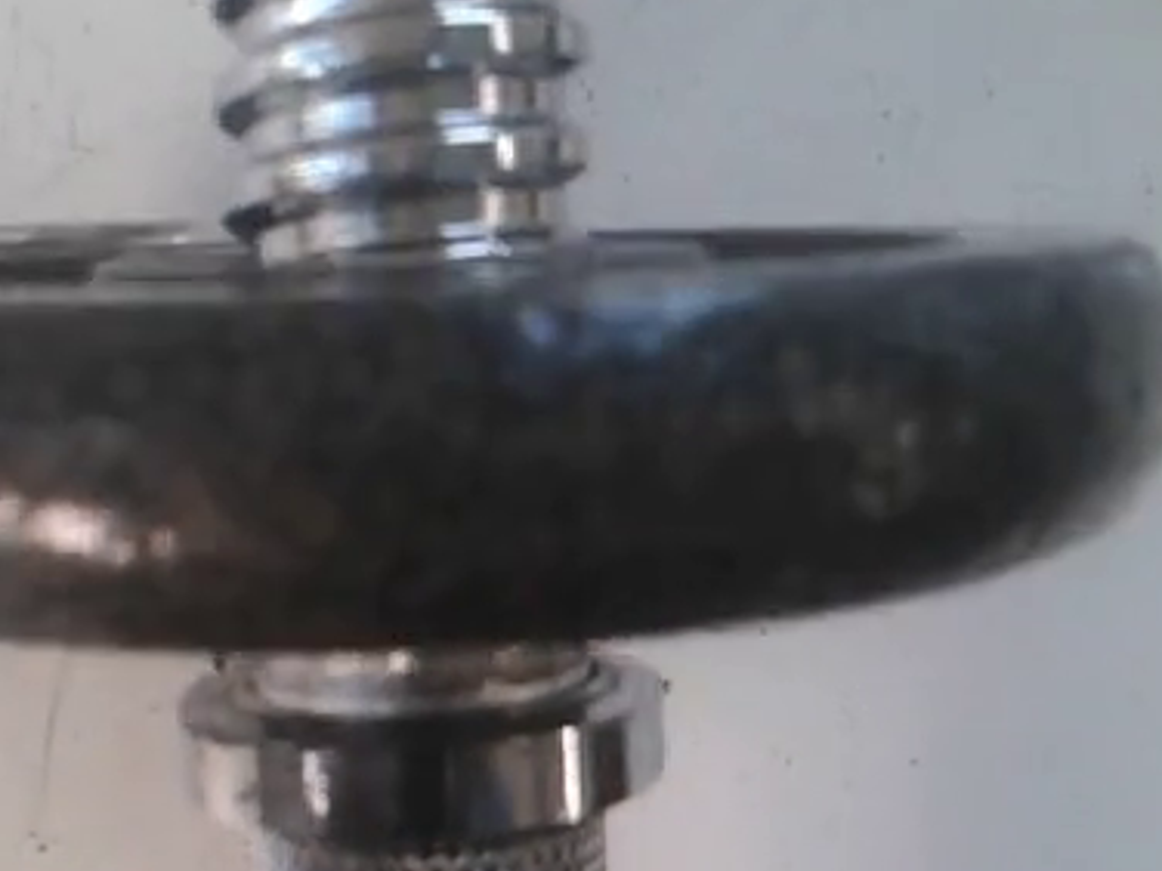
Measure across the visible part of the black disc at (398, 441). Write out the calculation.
Real size ≈ 1.5 cm
Opposite edges: (397, 644), (399, 271)
Size in pixels = √((399 - 397)² + (644 - 271)²) = 373 px
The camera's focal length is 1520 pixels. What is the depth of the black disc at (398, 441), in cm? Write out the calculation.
Depth = focal length · real size / size in pixels = 1520 · 1.5 / 373 = 6.1 cm
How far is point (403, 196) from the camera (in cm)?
8.3
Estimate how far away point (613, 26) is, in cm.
14.3
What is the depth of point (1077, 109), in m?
0.155
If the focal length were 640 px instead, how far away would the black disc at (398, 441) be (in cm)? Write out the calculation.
Depth = focal length · real size / size in pixels = 640 · 1.5 / 373 = 2.6 cm
